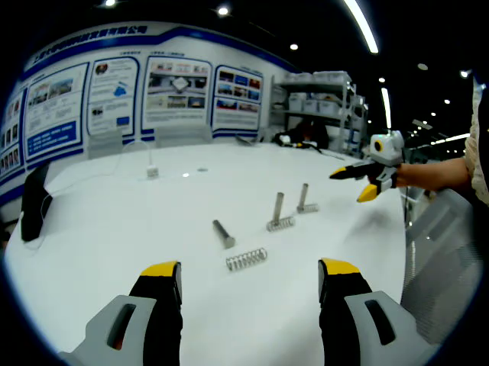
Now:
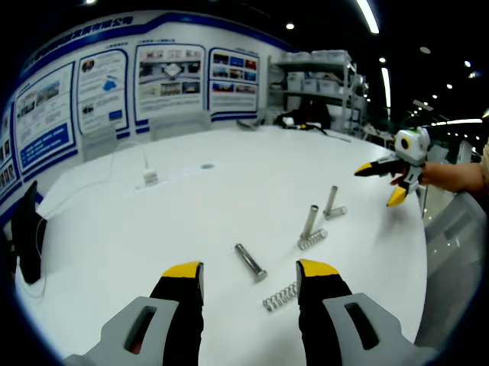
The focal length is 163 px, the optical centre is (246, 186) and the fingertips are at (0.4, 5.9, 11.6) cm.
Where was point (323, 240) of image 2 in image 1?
[292, 227]
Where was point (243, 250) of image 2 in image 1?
[219, 223]
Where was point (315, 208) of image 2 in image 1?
[281, 195]
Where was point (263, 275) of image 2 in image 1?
[232, 242]
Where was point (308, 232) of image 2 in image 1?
[276, 217]
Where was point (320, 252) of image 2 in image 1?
[288, 235]
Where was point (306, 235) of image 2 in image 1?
[274, 221]
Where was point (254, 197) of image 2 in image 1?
[238, 193]
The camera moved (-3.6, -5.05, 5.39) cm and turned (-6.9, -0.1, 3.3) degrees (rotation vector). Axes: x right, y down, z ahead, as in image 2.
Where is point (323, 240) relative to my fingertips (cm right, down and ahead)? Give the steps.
Match in image 1: (292, 227)
Lens distortion: too large to triangulate
Estimated depth ≈ 22.1 cm
Right of the camera ≈ 11.8 cm
Down from the camera ≈ 8.3 cm
Offset = (right, down, depth) - fingertips = (11.8, 8.3, 22.1) - (0.4, 5.9, 11.6) = (11.4, 2.4, 10.5) cm
Would closing now pinch that exact spot? no
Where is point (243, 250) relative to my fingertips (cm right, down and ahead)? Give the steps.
Match in image 1: (219, 223)
Lens distortion: small
Without the rotation = (219, 223) rotated by (6.9, 0.1, -3.3) degrees = (221, 204)
Shift in y = 204 - 250 = -46 px
Pixels from centre = 204 - 186 = 18 px
Depth = (focal length * move down - pixels from centre * move ahead) / shift = (163 * (-5.05) - 18 * 5.39) / (-46) = (-823.15 - 97.02) / (-46) = -920.17 / (-46) = 20.0 cm
Right of the camera ≈ -0.4 cm
Down from the camera ≈ 8.3 cm
Offset = (right, down, depth) - fingertips = (-0.4, 8.3, 20.0) - (0.4, 5.9, 11.6) = (-0.8, 2.4, 8.4) cm
Would closing now pinch that exact spot? no
